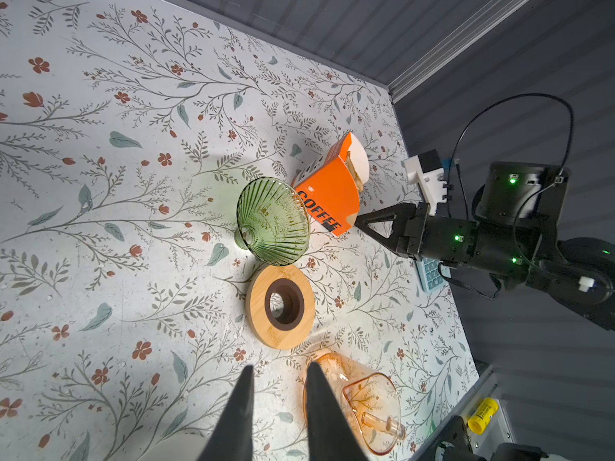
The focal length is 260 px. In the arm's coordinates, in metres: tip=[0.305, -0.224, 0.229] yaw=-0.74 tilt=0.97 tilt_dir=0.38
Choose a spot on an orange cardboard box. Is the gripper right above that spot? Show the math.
Orange cardboard box: at (327, 184)
Spot straight below the gripper: (162, 355)
Gap right in the image ≈ 0.171 m
Gap up in the image ≈ 0.200 m
Image right, in the arm's axes = (cos(yaw), sin(yaw)) = (cos(-0.74), sin(-0.74)) = (0.738, -0.674)
Image up, in the arm's axes = (-sin(yaw), cos(yaw)) = (0.674, 0.738)
Move = gap right × image right + gap up × image up = 0.171 × (0.738, -0.674) + 0.200 × (0.674, 0.738) = (0.261, 0.032) m
Target = tip + move = (0.305, -0.224) + (0.261, 0.032) = (0.566, -0.192) m
Distance to move = √(0.261² + 0.032²) = 0.263 m
Lined up (within 0.02 m)? 0.263 ≥ 0.02, so no
